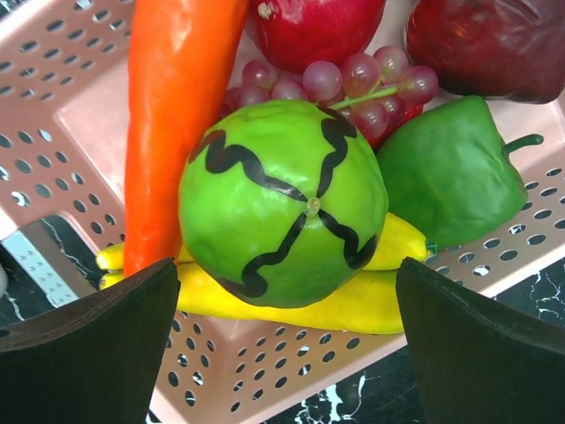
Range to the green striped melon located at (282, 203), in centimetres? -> 11.3 cm, roughly.
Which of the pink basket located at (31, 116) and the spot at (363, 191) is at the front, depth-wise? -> The spot at (363, 191) is the nearer one.
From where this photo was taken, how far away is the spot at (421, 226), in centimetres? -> Approximately 18.6 cm.
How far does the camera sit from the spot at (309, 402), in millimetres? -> Approximately 290 mm.
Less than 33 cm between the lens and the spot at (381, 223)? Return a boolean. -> true
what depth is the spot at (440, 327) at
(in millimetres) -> 104 mm, roughly.
